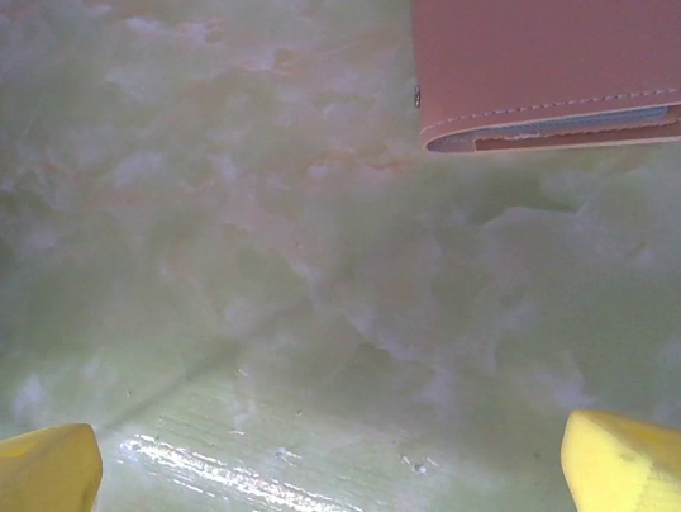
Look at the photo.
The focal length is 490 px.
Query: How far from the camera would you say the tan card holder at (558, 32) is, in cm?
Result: 13.3 centimetres
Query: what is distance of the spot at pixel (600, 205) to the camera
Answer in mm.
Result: 145 millimetres
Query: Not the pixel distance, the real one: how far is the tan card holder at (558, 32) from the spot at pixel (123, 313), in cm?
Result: 16.2 centimetres
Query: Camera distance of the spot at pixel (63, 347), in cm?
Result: 17.5 centimetres
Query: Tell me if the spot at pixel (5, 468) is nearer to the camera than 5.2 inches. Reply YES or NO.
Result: YES
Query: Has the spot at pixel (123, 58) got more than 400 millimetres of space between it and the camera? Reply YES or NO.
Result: NO
